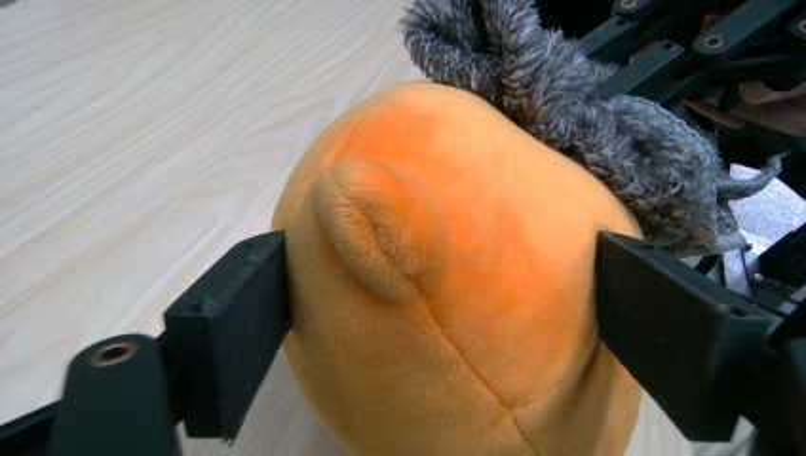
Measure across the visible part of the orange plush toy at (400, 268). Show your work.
Real size: about 6.5 cm
Endpoints: (289, 268), (592, 268)
Size in the image = 592 - 289 = 303 px
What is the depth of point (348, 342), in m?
0.081
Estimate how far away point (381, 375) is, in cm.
8.0
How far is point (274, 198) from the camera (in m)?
0.214
